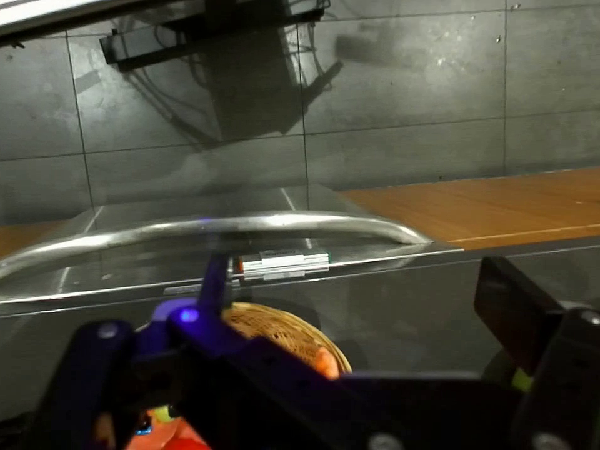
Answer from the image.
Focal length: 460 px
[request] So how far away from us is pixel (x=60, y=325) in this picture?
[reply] 43.8 centimetres
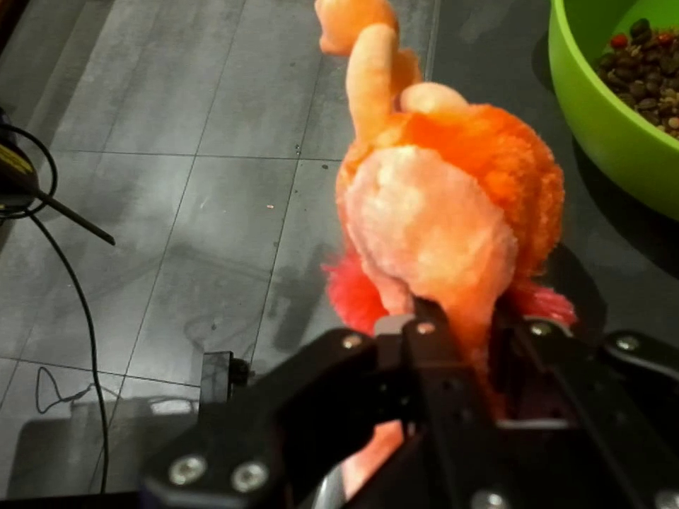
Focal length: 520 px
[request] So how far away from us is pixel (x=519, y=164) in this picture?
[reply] 14.2 centimetres
